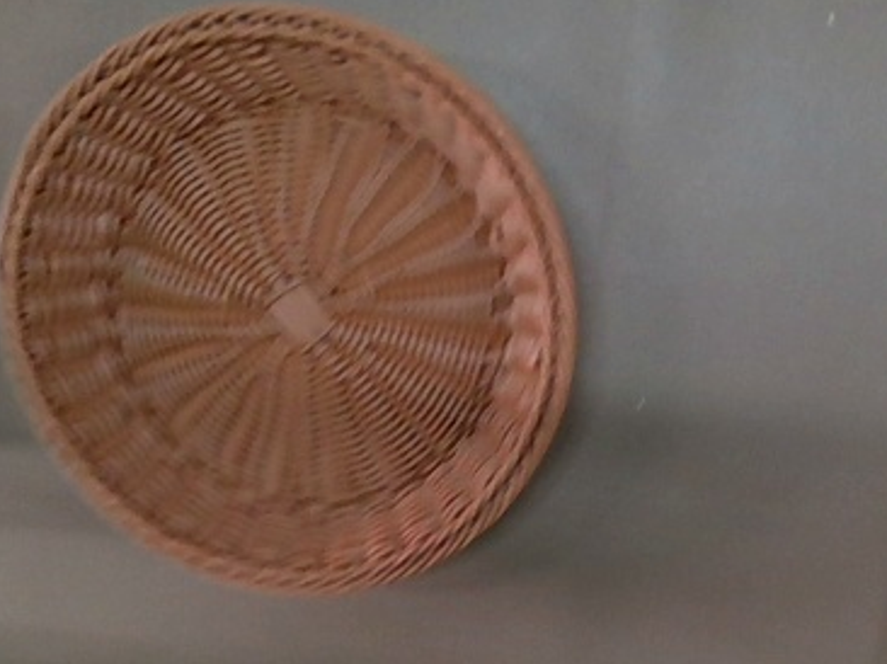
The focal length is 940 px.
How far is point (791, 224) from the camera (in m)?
0.50
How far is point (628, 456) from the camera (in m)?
0.54
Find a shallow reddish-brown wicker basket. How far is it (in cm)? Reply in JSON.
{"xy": [284, 267], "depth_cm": 51.5}
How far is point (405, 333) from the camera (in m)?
0.52
